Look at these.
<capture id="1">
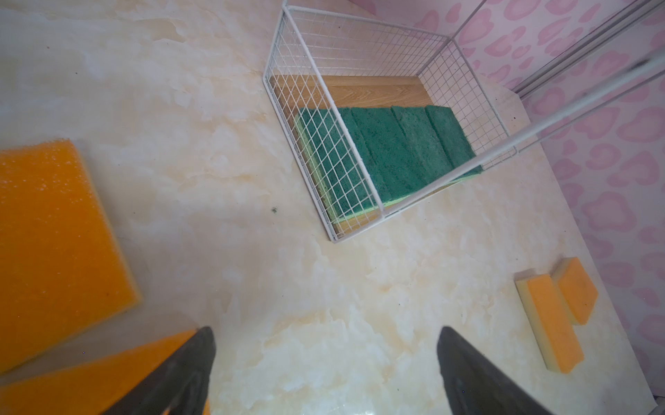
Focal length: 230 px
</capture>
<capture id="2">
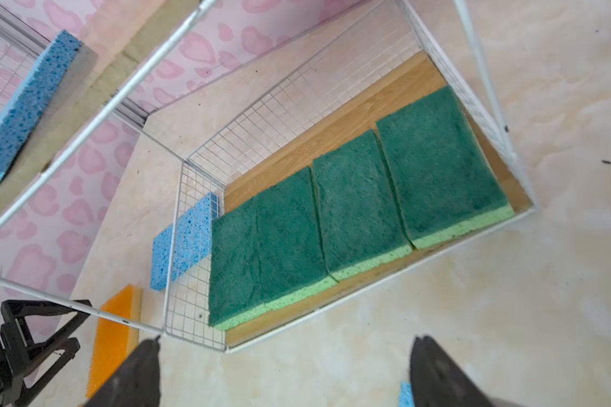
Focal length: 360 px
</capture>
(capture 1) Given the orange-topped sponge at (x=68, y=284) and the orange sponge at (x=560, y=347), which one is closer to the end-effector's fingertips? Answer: The orange-topped sponge.
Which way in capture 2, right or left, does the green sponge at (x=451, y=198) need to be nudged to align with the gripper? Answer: Left.
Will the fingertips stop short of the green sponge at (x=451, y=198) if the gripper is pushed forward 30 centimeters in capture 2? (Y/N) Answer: N.
